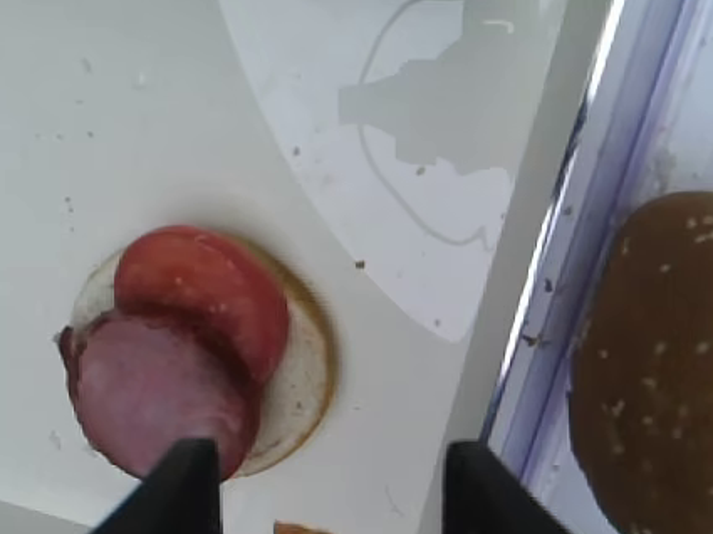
**Per the end effector's camera, does it need to go up or down to point at the tray seen at column 17, row 103? Reply in plain English.**
Direction: up.

**Give the straight-line distance between the tomato slice seen at column 188, row 269 and the tool tip. Reply in plain English.**
My estimate: 13.1 cm.

**For the next grasp on the tray seen at column 17, row 103, shift left or shift right? Reply in plain English.**
My answer: left.

**how far forward along the gripper's axis is the tray seen at column 17, row 103 relative to the finger tips
Reply in plain English.**
16.2 cm ahead.

